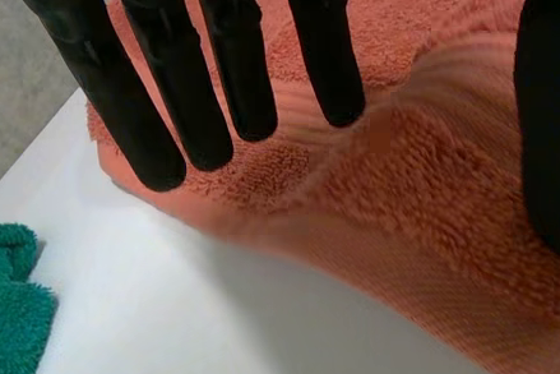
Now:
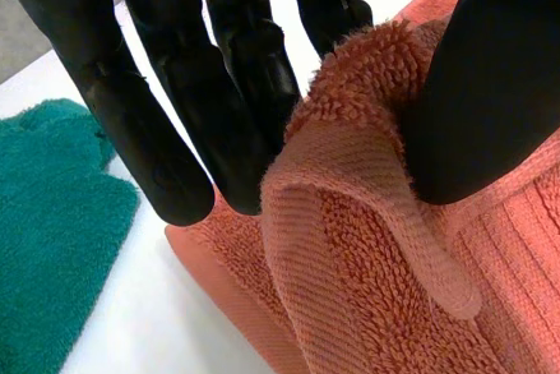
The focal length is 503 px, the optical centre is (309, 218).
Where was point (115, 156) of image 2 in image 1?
[35, 265]
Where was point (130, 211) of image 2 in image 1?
[43, 317]
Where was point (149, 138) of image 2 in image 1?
moved
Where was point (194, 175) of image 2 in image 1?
moved
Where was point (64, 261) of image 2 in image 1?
out of view
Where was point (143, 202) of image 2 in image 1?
[59, 302]
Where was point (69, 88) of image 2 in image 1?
[2, 218]
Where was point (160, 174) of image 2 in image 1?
moved
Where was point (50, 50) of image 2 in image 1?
out of view
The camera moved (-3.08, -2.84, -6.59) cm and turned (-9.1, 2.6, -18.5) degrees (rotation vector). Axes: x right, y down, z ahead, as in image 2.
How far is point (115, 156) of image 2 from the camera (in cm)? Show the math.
In image 1: (35, 265)
Lens distortion: small
With the camera's turn undone = (35, 265) rotated by (9.1, -2.6, 18.5) degrees = (14, 90)
Disparity in x = 14 − 115 = -101 px
Pixels from centre = 14 − 309 = -295 px
Depth = (focal length × move right − pixels from centre × move ahead) ÷ disparity = (503 × (-3.08) − (-295) × (-6.59)) ÷ (-101) = (-1549.24 − 1944.05) ÷ (-101) = -3493.29 ÷ (-101) = 34.6 cm
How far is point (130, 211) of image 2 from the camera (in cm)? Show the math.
In image 1: (43, 317)
Lens distortion: small
With the camera's turn undone = (43, 317) rotated by (9.1, -2.6, 18.5) degrees = (9, 144)
Disparity in x = 9 − 130 = -121 px
Pixels from centre = 9 − 309 = -300 px
Depth = (focal length × move right − pixels from centre × move ahead) ÷ disparity = (503 × (-3.08) − (-300) × (-6.59)) ÷ (-121) = (-1549.24 − 1977) ÷ (-121) = -3526.24 ÷ (-121) = 29.1 cm
